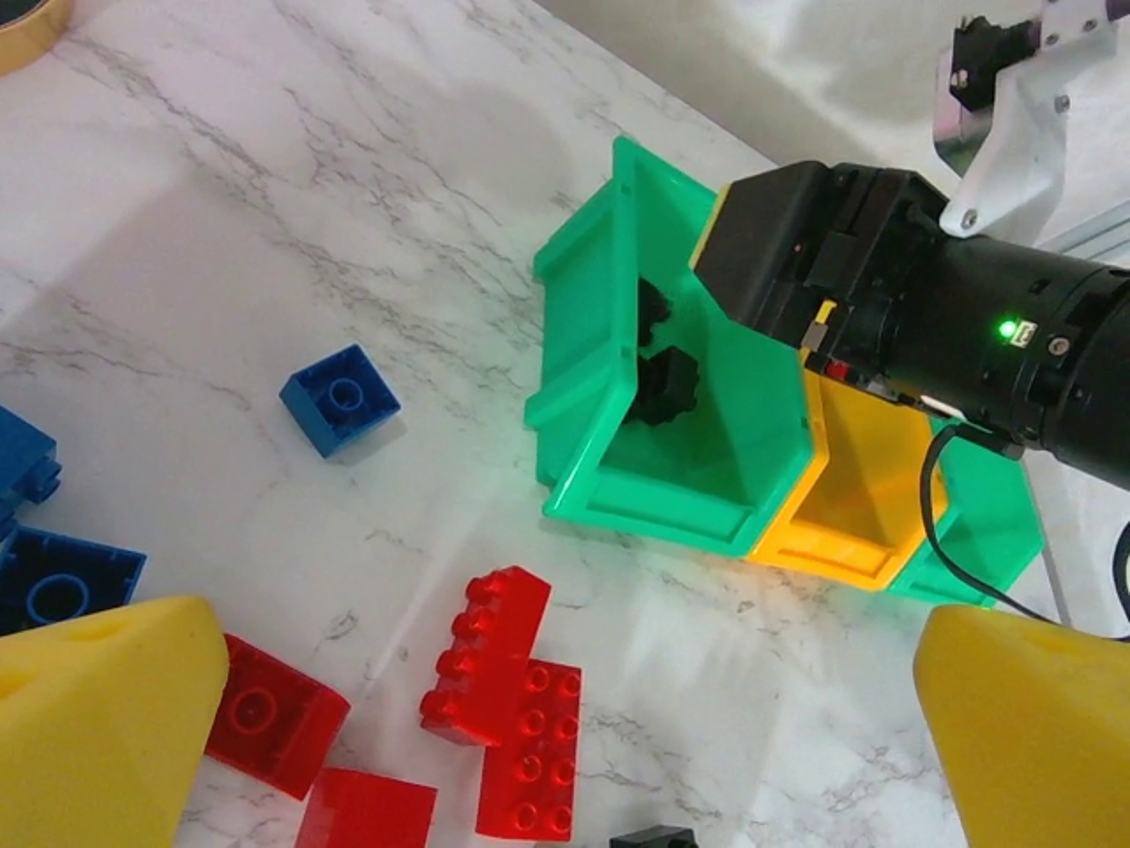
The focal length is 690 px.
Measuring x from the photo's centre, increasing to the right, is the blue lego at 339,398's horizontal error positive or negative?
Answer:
negative
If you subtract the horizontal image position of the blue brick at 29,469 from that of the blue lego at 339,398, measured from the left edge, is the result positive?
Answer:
yes
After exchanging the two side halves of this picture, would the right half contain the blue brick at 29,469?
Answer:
yes
